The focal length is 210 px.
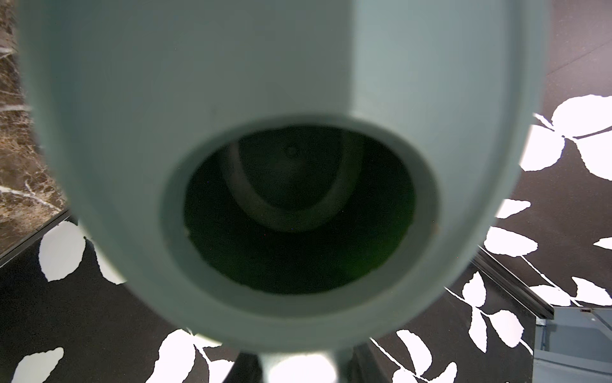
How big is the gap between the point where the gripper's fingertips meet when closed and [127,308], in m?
0.42

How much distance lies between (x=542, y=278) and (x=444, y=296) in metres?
0.23

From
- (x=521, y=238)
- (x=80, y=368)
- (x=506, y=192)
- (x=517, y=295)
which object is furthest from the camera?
(x=517, y=295)

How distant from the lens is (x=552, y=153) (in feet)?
1.12

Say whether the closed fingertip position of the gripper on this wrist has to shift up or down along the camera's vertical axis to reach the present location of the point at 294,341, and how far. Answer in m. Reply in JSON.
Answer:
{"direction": "up", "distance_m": 0.018}

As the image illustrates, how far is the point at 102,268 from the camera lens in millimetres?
372

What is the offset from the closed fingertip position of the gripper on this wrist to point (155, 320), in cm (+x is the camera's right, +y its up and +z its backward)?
(-25.4, -14.7, -27.1)

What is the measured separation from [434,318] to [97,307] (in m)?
0.67

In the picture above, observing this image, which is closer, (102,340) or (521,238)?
(102,340)

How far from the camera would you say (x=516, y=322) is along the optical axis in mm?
546

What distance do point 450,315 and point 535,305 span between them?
0.26m

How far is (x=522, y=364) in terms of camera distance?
0.51 meters

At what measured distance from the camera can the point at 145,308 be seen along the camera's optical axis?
0.37 meters

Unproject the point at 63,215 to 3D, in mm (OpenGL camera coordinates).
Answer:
(-384, -27, -342)

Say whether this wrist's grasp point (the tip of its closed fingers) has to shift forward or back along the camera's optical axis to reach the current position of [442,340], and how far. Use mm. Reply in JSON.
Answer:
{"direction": "forward", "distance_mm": 385}

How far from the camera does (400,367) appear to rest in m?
0.44

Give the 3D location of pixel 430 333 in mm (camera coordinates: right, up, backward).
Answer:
(286, -283, -478)

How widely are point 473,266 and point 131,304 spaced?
2.562ft

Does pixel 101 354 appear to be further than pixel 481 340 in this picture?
No

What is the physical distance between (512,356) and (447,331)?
7.28 inches

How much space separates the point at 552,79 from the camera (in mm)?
290

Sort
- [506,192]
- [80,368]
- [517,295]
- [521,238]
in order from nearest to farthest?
[506,192]
[80,368]
[521,238]
[517,295]

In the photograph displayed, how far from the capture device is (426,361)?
0.45 meters

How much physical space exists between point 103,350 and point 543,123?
75.5cm

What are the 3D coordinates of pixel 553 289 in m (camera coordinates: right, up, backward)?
(0.605, -0.208, -0.516)

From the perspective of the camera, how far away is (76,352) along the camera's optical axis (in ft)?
1.08

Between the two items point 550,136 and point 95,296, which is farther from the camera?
point 95,296
